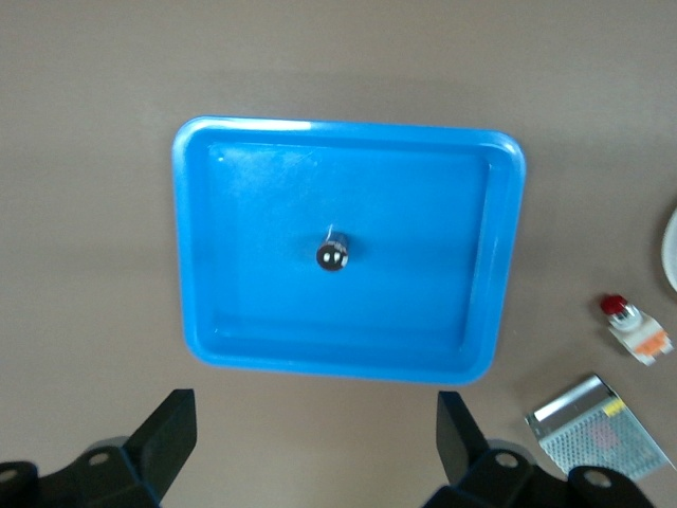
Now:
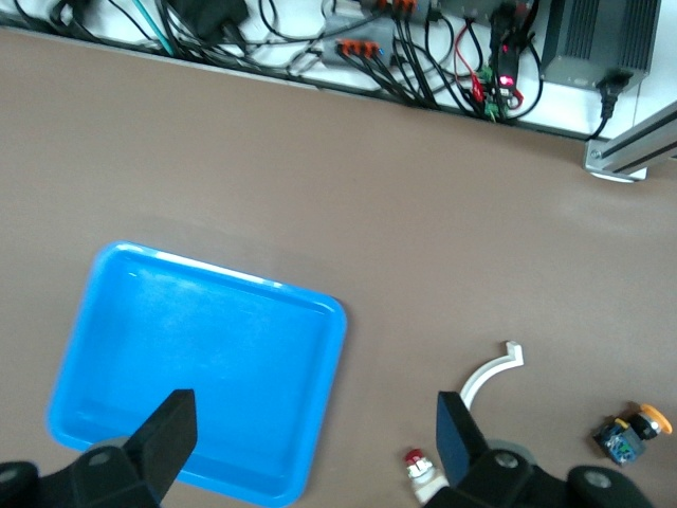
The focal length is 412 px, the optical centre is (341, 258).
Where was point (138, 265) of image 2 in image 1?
[224, 144]
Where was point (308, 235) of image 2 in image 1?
[448, 48]
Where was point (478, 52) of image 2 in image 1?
out of view
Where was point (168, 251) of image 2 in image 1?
[260, 116]
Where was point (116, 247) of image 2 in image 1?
[194, 127]
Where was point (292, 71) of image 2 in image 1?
out of view
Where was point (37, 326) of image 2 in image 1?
[130, 247]
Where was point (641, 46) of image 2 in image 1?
out of view
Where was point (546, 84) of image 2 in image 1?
out of view
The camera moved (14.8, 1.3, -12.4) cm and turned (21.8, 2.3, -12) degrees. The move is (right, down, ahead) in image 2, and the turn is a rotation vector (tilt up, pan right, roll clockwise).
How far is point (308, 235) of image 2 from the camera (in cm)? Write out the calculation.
Same point in image 1: (448, 48)
Lens distortion: small
Corrected for the turn = (448, 48) rotated by (-21.8, -2.3, 12) degrees = (442, 242)
Parallax in x = 442 - 308 = 134 px
Pixels from centre = 442 - 341 = 101 px
Depth = (focal length * move right - pixels from centre * move ahead) / parallax = (412 * 14.8 - 101 * (-12.4)) / 134 = (6097.6 - (-1252.4)) / 134 = 7350 / 134 = 54.9 cm
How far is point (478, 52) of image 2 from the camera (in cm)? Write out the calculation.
Same point in image 1: out of view, so can't triangulate
Depth ~ 55.0 cm
